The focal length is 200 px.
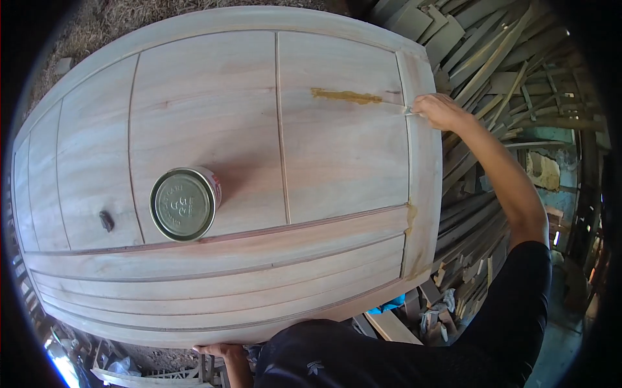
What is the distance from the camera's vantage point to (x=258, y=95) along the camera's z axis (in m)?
0.345

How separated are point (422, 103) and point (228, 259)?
0.547 meters

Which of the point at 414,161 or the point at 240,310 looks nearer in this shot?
the point at 240,310

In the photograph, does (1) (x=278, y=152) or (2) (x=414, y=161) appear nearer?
(1) (x=278, y=152)

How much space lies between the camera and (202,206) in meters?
0.250

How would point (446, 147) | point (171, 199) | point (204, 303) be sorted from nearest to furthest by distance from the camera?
point (171, 199)
point (204, 303)
point (446, 147)

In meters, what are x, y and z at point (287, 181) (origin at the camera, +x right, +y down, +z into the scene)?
(-0.054, -0.038, 0.401)

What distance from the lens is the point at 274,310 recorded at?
1.465ft

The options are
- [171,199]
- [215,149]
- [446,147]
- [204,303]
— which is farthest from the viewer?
[446,147]

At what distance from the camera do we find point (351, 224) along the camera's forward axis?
1.540 ft

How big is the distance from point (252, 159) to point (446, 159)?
5.080 feet

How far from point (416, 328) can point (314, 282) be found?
174.9cm

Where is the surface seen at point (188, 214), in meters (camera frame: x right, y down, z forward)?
(-0.179, 0.020, 0.242)

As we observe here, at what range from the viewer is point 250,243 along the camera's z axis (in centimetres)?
39.4

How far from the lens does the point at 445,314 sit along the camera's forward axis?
1411 millimetres

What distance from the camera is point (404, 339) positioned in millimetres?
1345

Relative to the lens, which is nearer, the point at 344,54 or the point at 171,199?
the point at 171,199

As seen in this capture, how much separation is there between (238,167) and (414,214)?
19.33 inches

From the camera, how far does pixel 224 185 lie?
0.355 metres

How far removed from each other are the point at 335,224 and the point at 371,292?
0.276 meters

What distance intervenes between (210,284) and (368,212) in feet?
1.375

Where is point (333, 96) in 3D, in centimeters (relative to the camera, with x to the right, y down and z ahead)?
(4.3, -23.0, 39.7)

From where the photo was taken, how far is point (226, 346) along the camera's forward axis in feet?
1.270
